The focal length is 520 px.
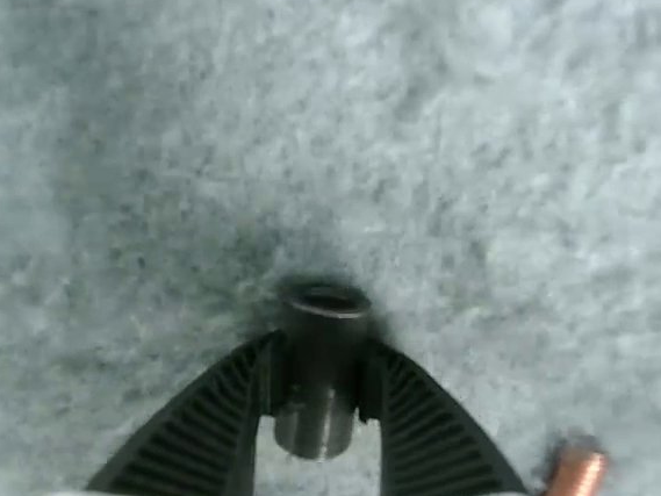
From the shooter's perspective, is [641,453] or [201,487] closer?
[201,487]

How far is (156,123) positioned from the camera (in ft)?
0.352

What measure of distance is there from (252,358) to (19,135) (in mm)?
69

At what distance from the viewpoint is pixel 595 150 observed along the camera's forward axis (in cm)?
9.3

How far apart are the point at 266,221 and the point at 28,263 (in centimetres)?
5.7

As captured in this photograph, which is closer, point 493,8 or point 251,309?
point 493,8

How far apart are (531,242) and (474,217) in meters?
0.012

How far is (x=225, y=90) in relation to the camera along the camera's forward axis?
0.103 meters

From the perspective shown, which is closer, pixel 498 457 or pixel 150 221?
pixel 498 457

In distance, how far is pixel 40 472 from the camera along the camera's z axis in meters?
0.136

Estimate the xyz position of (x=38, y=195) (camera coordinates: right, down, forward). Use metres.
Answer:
(-0.063, -0.011, 0.116)

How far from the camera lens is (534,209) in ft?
0.321

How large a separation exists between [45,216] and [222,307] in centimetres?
4.4

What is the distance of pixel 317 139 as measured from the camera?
0.335 feet

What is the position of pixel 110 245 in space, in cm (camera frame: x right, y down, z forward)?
(-4.8, -0.1, 11.6)

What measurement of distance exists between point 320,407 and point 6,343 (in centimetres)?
7.9

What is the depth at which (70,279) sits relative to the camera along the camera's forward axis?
4.73 inches

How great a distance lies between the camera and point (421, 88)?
0.096 metres

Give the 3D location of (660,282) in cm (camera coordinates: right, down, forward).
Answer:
(6.2, 0.7, 9.7)

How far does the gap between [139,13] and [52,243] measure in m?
0.053

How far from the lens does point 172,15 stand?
0.101m
